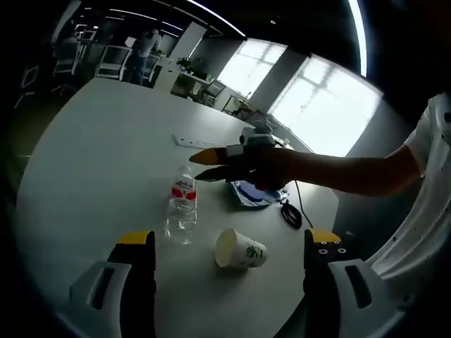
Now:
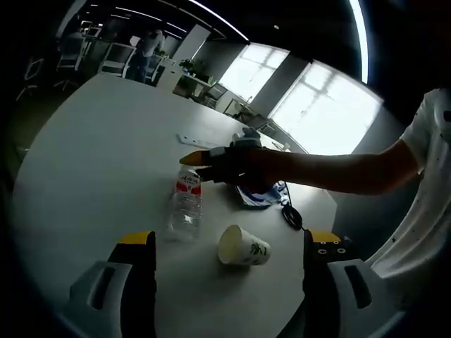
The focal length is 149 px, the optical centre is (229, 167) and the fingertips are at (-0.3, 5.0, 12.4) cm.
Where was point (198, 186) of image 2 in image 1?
[193, 191]
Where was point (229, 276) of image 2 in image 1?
[226, 278]
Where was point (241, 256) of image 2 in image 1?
[236, 260]
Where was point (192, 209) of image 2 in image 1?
[187, 215]
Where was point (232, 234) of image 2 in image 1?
[227, 237]
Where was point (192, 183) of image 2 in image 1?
[187, 188]
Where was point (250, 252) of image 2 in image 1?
[245, 255]
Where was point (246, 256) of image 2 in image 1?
[242, 260]
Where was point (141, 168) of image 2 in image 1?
[139, 174]
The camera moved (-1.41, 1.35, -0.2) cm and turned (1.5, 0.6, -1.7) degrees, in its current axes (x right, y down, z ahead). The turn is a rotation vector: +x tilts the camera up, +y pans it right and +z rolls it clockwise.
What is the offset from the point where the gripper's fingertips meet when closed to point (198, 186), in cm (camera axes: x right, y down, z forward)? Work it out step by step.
Same point in image 1: (193, 191)
Lens distortion: small
With the camera's turn undone = (193, 191) rotated by (-1.5, -0.6, 1.7) degrees = (190, 194)
Shift in x = 190 − 198 = -8 px, too small to triangulate
Depth ≈ 26.6 cm
Right of the camera ≈ -5.7 cm
Down from the camera ≈ 3.5 cm
From the fingertips = (right, down, depth) − fingertips = (-5.7, 3.5, 26.6) − (-0.3, 5.0, 12.4) = (-5.4, -1.5, 14.2) cm
Between the fingers? no
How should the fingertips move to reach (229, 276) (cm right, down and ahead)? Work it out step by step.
Same point in image 1: (226, 278)
Lens distortion: too large to triangulate
Depth ≈ 20.9 cm
Right of the camera ≈ -0.1 cm
Down from the camera ≈ 19.1 cm
From the fingertips = (right, down, depth) − fingertips = (-0.1, 19.1, 20.9) − (-0.3, 5.0, 12.4) = (0.2, 14.1, 8.5) cm
Between the fingers? no
